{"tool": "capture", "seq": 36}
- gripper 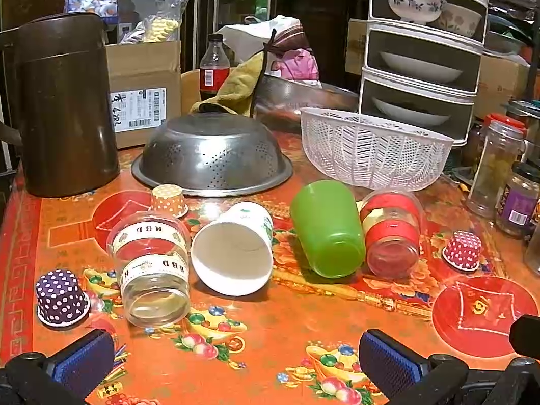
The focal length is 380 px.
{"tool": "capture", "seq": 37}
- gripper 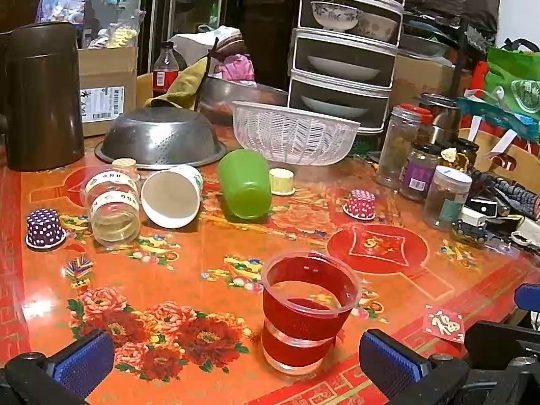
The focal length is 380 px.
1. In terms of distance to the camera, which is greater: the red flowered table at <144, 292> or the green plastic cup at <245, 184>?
The green plastic cup
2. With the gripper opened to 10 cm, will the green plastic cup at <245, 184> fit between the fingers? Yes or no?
Yes
